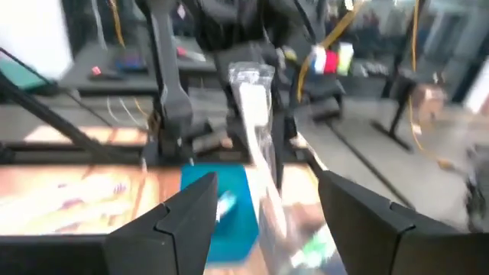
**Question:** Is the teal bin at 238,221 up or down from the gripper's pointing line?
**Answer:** Down.

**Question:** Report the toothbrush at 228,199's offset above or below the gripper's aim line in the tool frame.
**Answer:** 0.241 m down.

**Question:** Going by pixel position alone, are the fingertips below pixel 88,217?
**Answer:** No.

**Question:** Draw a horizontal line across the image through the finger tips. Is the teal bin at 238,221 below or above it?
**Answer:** Below.

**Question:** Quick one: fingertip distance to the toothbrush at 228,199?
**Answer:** Roughly 0.412 m.

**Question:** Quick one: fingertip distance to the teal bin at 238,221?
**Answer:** Roughly 0.387 m.

